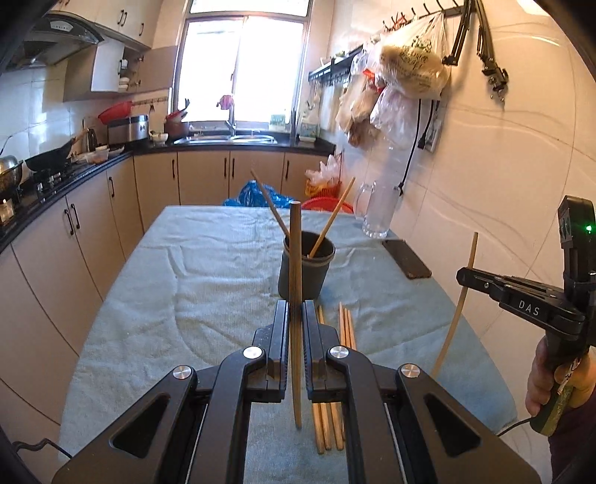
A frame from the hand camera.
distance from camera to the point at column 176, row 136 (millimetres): 1471
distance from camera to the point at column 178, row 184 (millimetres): 1408
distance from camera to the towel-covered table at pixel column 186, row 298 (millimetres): 347
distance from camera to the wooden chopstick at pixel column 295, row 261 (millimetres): 114
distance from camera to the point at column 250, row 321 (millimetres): 333
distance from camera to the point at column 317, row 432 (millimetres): 195
